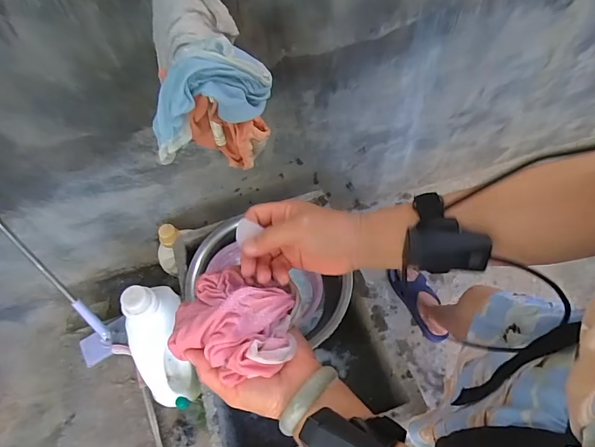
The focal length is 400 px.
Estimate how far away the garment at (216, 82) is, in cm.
54.4
